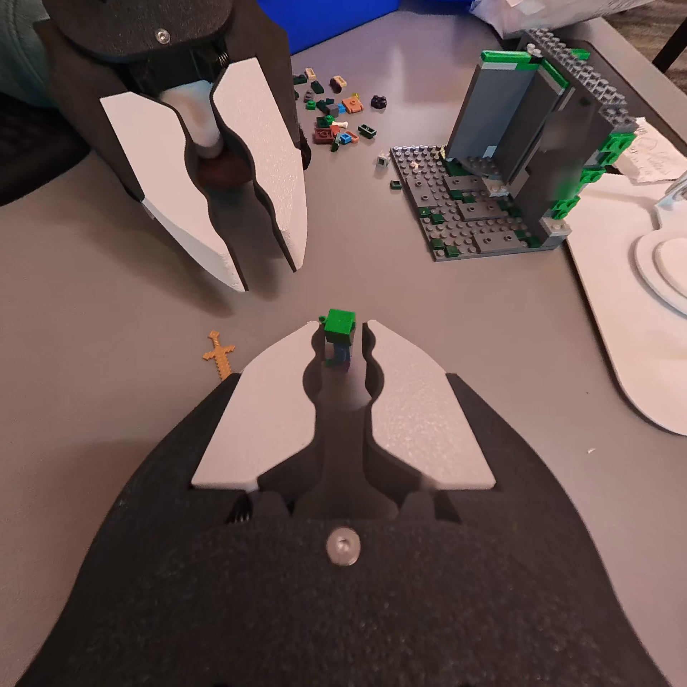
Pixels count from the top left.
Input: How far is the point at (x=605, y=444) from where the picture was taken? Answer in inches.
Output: It's about 6 in away.
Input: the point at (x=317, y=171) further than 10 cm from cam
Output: yes
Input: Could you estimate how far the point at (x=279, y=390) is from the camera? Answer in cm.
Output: Around 9 cm.
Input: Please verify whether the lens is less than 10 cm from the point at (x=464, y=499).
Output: yes
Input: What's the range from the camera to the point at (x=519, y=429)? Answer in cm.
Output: The point at (x=519, y=429) sits about 16 cm away.
